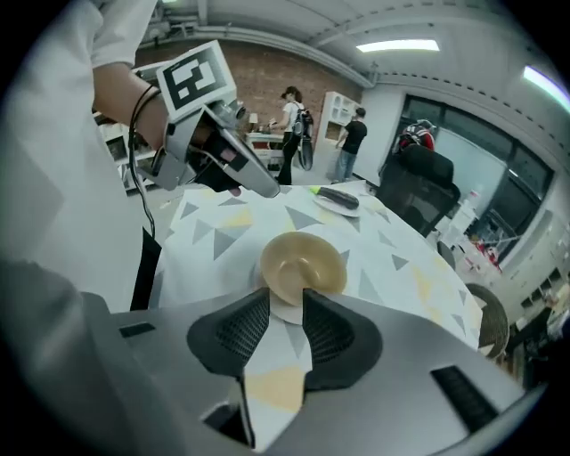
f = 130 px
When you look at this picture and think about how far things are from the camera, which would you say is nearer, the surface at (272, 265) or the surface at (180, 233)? surface at (272, 265)
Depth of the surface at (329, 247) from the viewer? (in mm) 206
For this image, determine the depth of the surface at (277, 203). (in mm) 369
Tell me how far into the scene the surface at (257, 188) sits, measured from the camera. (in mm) 162
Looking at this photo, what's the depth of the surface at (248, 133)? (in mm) 2320
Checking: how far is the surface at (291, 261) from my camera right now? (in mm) 215
